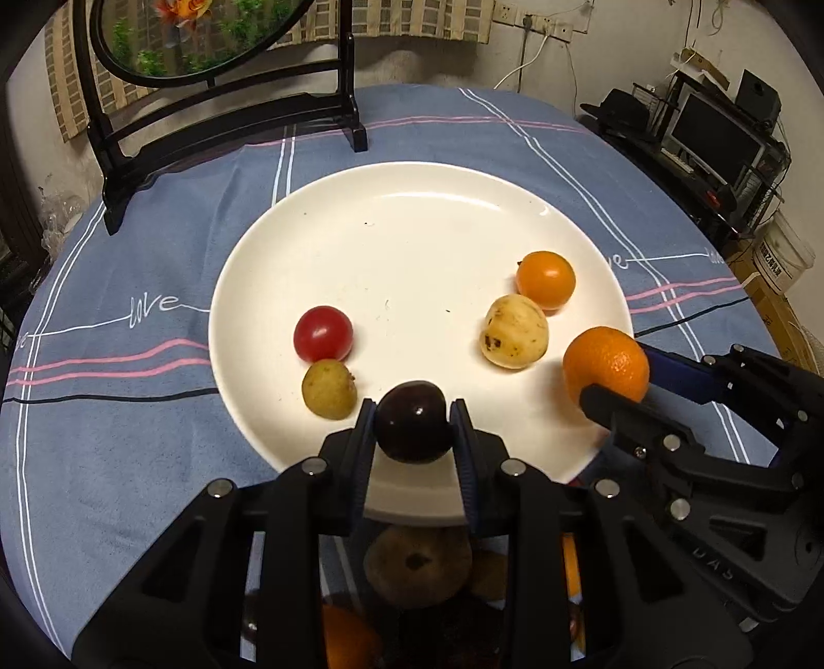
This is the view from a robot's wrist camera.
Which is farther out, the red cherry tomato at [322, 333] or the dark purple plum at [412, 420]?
the red cherry tomato
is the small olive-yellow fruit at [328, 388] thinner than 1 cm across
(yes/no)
no
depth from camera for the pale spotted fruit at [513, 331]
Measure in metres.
about 0.150 m
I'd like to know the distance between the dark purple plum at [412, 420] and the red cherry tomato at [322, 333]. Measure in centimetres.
about 6.9 cm
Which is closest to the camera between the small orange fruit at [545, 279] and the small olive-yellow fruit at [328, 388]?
the small olive-yellow fruit
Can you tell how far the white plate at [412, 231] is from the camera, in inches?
about 9.1 in
